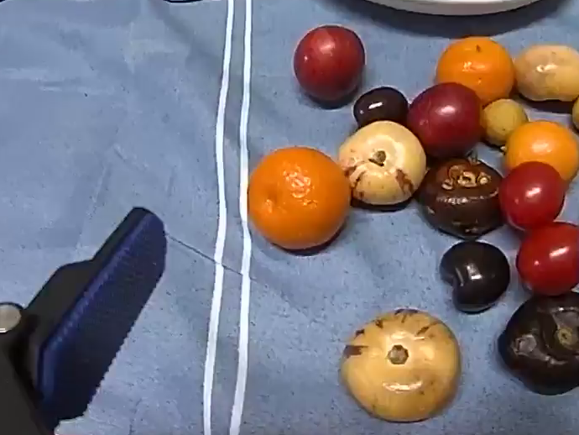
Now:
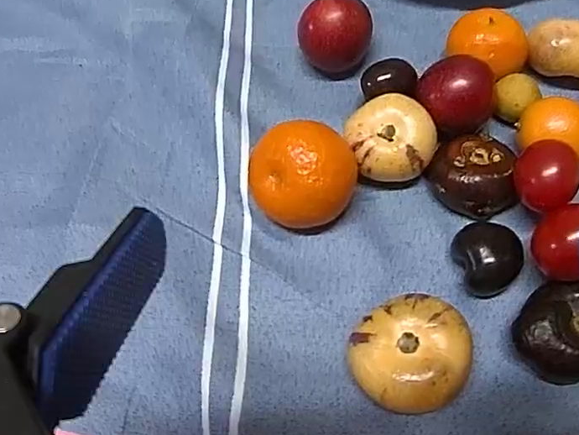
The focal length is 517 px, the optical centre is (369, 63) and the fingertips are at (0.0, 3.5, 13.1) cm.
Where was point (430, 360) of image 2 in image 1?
[418, 370]
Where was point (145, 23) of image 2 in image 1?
[147, 54]
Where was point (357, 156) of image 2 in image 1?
[350, 180]
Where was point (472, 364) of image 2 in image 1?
[460, 375]
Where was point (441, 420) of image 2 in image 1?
[431, 428]
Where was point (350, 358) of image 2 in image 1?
[344, 369]
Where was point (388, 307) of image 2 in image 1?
[379, 322]
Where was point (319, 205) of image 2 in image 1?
[314, 226]
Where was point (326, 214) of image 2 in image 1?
[321, 235]
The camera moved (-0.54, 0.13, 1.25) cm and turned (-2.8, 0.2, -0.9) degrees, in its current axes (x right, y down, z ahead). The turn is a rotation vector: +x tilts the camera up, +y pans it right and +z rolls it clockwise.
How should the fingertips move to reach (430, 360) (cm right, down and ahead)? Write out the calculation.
In image 1: (418, 370)
Lens distortion: too large to triangulate
Depth: about 15.6 cm
Right of the camera: about 2.1 cm
Down from the camera: about 10.2 cm
From the fingertips = (right, down, depth) - fingertips = (2.1, 10.2, 15.6) - (0.0, 3.5, 13.1) = (2.1, 6.7, 2.5) cm
Would the fingertips close on that exact spot? no
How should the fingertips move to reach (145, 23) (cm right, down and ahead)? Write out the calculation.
In image 1: (147, 54)
Lens distortion: too large to triangulate
Depth: about 28.6 cm
Right of the camera: about -13.3 cm
Down from the camera: about -2.4 cm
From the fingertips = (right, down, depth) - fingertips = (-13.3, -2.4, 28.6) - (0.0, 3.5, 13.1) = (-13.3, -5.9, 15.5) cm
Would the fingertips close on that exact spot? no
